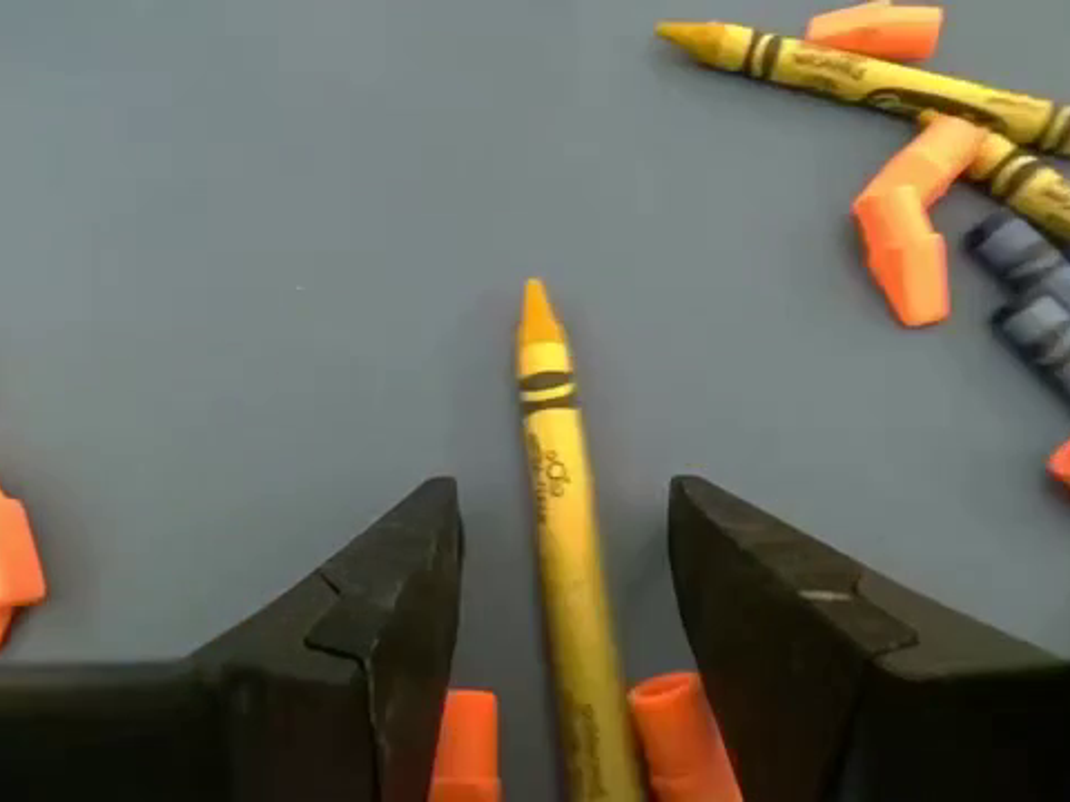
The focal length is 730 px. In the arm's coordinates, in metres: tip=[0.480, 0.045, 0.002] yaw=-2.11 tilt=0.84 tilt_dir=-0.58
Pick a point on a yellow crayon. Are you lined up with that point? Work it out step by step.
Yellow crayon: pixel (553, 480)
Going straight down, the gripper lands at: (561, 522)
Offset right in the picture ≈ -0.002 m
Offset up in the picture ≈ 0.005 m
Picture right, in the arm's axes = (cos(yaw), sin(yaw)) = (cos(-2.11), sin(-2.11)) = (-0.513, -0.858)
Picture up, in the arm's axes = (-sin(yaw), cos(yaw)) = (0.858, -0.513)
Move = offset right * picture right + offset up * picture up = -0.002 * (-0.513, -0.858) + 0.005 * (0.858, -0.513) = (0.005, -0.001) m
Target = tip + move = (0.480, 0.045) + (0.005, -0.001) = (0.485, 0.044) m
Length of the move = sqrt(0.005^2 + (-0.001)^2) = 0.005 m
Lined up (within 0.02 m)? 0.005 < 0.02, so yes
